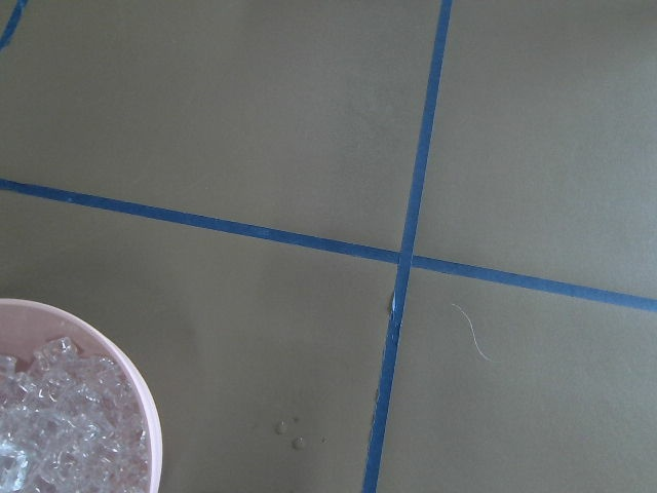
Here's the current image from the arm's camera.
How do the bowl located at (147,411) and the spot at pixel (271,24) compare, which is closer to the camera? The bowl located at (147,411)
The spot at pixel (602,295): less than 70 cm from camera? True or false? True
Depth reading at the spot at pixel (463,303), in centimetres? 38.4 cm
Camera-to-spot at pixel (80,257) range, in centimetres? 39.2 cm
